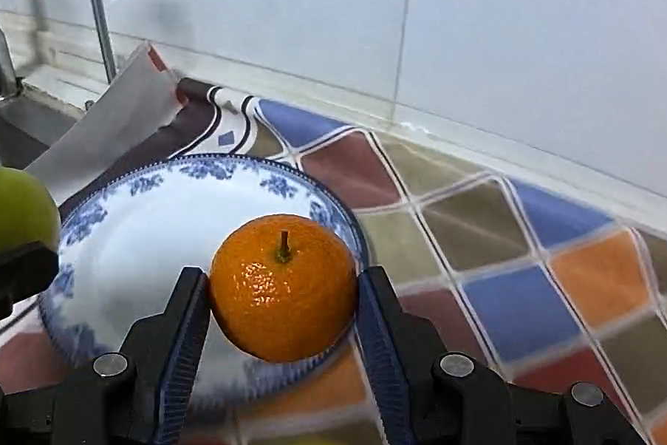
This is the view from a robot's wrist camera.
Question: With respect to the camera, is the plate @ x=166, y=216 moved farther or closer when it's brought to the orange @ x=281, y=276?
Answer: Closer

Question: To place the plate @ x=166, y=216 at the orange @ x=281, y=276, which direction across the image would it travel, left or right?
Answer: Right

Question: Does the orange @ x=281, y=276 exceed the width that fits between gripper fingers opened to 2 cm? (yes/no)
Answer: Yes

